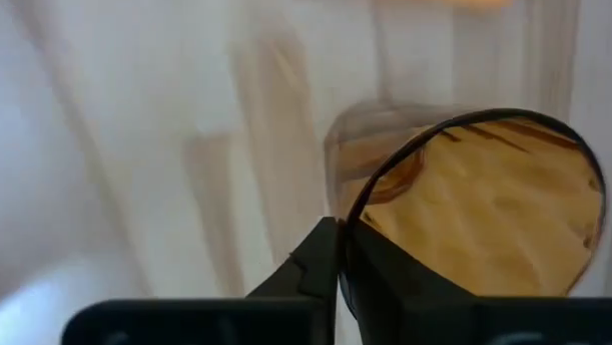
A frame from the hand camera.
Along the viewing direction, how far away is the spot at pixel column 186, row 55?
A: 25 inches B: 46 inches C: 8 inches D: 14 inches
C: 8 inches
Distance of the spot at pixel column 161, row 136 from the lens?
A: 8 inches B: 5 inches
A: 8 inches
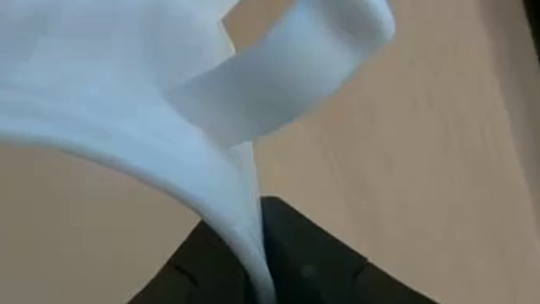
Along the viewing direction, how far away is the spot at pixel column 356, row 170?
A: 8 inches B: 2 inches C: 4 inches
A: 8 inches
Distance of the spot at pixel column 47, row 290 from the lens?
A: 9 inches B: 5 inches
B: 5 inches
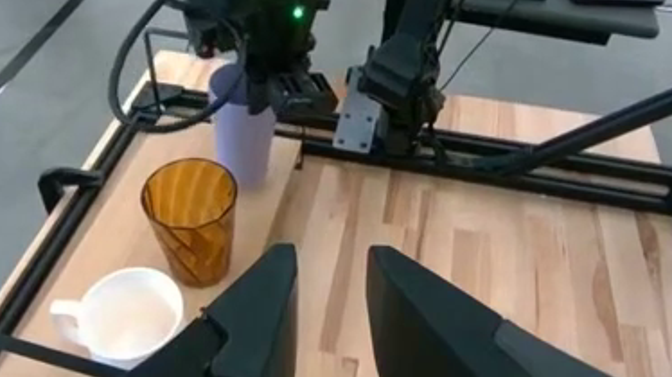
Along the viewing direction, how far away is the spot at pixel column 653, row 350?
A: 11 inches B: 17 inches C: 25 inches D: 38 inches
C: 25 inches
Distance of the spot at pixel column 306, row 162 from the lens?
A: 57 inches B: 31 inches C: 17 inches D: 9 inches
B: 31 inches
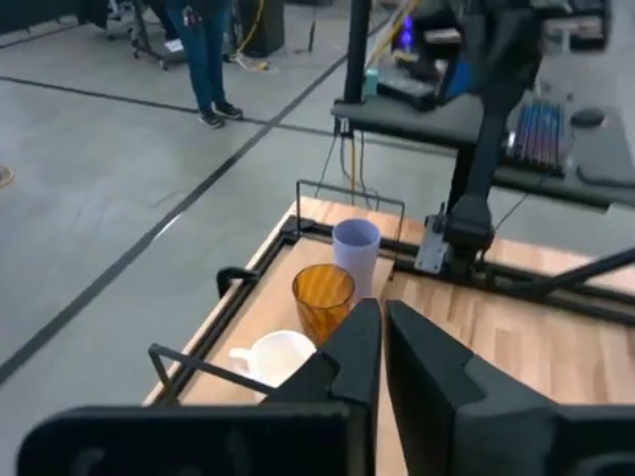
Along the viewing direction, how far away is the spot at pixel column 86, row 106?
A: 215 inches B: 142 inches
B: 142 inches
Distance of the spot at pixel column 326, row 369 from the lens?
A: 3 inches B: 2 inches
A: 3 inches
